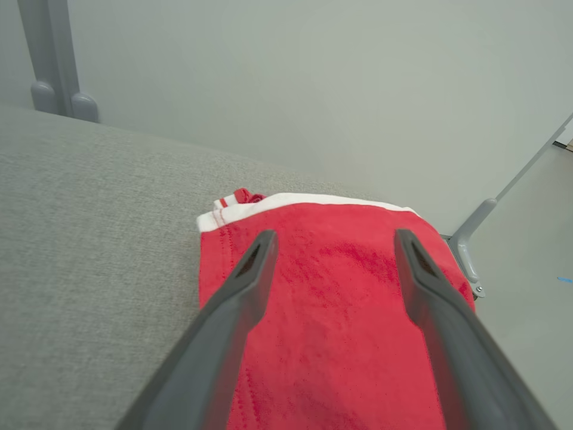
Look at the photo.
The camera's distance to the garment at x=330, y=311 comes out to 14.6 cm.
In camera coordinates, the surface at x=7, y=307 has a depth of 16.6 cm.
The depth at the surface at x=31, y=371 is 14.9 cm.
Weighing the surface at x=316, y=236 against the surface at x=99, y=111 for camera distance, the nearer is the surface at x=316, y=236.
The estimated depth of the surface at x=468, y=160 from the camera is 65.3 cm.
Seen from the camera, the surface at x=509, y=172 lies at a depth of 67.6 cm.
